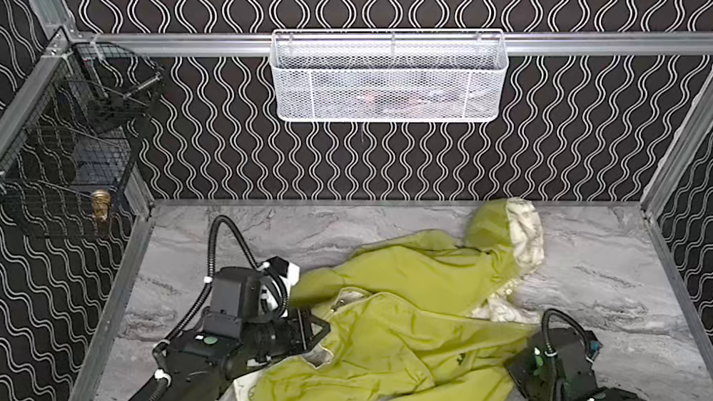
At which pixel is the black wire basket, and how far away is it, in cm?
(65, 156), 95.5 cm
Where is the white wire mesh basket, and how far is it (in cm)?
(452, 81), 95.9 cm
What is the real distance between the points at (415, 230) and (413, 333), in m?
0.265
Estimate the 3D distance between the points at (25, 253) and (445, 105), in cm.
72.6
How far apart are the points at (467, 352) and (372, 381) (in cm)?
17.5
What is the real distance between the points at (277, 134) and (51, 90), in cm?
42.0
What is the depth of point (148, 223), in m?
1.222
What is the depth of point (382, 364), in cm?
93.8
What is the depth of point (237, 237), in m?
0.752
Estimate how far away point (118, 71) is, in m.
1.009
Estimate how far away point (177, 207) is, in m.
1.228
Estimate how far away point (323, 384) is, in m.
0.941
